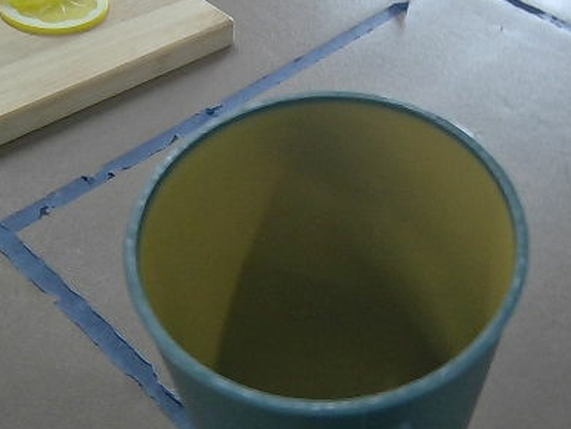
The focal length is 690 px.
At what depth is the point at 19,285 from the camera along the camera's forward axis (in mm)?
283

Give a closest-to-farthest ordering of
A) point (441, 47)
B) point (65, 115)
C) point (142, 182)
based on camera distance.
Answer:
point (142, 182)
point (65, 115)
point (441, 47)

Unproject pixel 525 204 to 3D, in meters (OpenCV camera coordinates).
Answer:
(0.124, -0.005, 0.348)

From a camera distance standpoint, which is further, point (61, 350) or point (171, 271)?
point (61, 350)

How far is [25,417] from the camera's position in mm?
246

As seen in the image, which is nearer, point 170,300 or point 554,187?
point 170,300

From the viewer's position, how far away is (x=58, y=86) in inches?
13.74

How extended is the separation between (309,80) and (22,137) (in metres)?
0.159

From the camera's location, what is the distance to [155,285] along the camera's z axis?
0.143 meters

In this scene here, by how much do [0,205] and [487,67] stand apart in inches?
11.76

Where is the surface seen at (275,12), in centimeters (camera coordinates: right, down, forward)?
(-0.7, -13.4, 45.0)

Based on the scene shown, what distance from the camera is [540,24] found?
0.482 meters

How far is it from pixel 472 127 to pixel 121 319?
22.3 centimetres

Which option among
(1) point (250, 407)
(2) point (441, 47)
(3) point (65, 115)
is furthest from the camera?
(2) point (441, 47)

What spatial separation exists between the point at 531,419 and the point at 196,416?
17.9 cm

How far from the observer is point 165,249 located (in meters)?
0.147

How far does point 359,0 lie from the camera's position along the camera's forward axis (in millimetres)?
475

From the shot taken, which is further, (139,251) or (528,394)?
(528,394)

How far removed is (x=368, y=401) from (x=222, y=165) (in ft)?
0.224

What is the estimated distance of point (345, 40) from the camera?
43.8 cm

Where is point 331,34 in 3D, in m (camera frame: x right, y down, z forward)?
(0.030, -0.117, 0.439)

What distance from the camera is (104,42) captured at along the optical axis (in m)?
0.380
